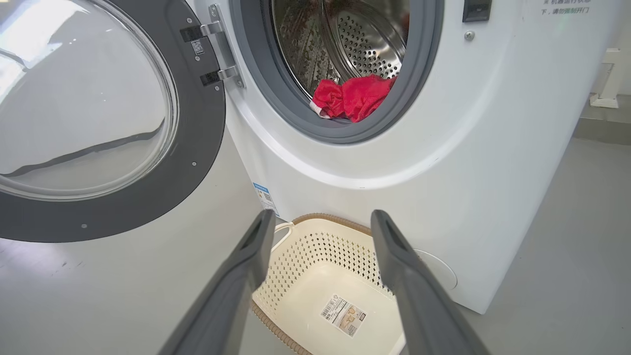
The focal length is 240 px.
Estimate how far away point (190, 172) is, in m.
0.483
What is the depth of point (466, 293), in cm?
41.4
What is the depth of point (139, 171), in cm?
41.9
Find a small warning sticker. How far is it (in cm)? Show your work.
Position in the image: (342, 314)
Endpoints: (327, 304), (360, 326)
Size in pixels = √((360 - 327)² + (326 - 304)²) = 40 px
True size ≈ 8.0 cm
Depth = focal length · true size / size in pixels = 240 · 8.0 / 40 = 48.0 cm
